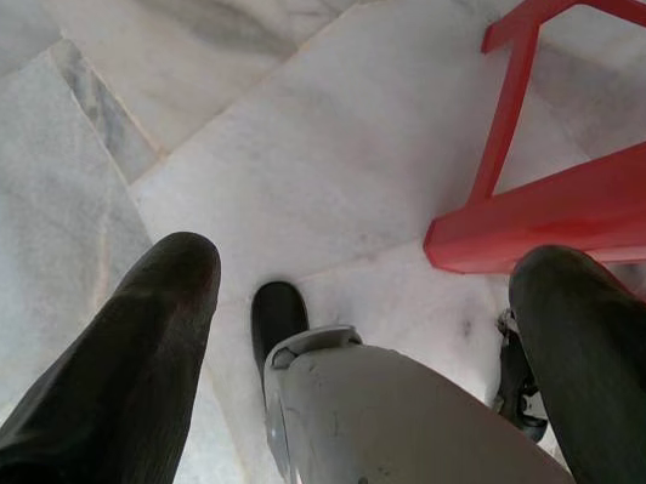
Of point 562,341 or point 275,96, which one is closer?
point 562,341

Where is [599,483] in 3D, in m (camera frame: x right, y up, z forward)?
(0.042, -0.037, 0.074)

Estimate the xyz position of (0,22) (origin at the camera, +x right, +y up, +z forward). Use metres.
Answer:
(-0.400, 0.273, 0.621)

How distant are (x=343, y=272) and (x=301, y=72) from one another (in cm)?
26.3

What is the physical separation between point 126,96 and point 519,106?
46.8 cm

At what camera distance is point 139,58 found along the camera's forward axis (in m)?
0.626

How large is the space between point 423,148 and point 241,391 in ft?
1.274

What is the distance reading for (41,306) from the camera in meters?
0.610

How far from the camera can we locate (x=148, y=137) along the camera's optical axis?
622 mm

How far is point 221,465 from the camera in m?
0.609

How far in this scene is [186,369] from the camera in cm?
8.3

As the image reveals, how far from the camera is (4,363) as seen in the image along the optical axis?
0.605m

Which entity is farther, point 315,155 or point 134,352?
point 315,155

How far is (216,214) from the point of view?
62.2 cm

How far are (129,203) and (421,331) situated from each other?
1.329ft

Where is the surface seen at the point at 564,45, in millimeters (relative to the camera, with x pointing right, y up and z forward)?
(326, 267, 661)

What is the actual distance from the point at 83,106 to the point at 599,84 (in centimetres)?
67.7

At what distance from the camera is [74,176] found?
0.617 metres

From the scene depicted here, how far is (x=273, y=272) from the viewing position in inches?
24.56

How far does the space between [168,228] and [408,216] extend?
0.305 meters

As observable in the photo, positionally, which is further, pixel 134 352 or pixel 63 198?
pixel 63 198
